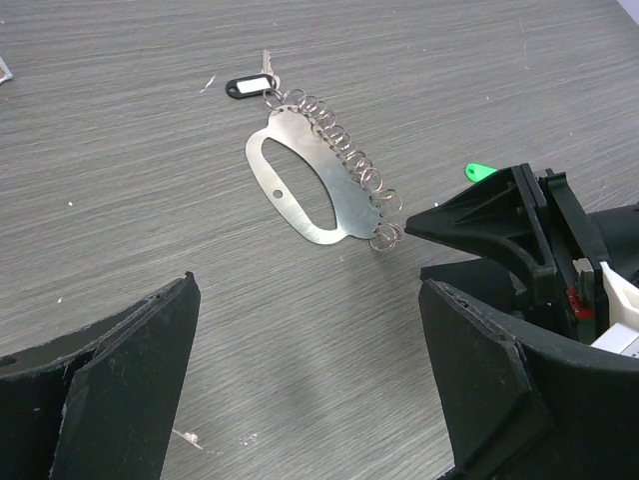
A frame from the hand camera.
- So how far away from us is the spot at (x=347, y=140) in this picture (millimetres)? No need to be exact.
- Approximately 373 mm
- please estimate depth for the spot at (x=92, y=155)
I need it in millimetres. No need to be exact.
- Approximately 306 mm
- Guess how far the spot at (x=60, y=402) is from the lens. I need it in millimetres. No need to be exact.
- Approximately 66 mm
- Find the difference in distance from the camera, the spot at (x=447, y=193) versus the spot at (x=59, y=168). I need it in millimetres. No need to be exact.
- Approximately 83 mm
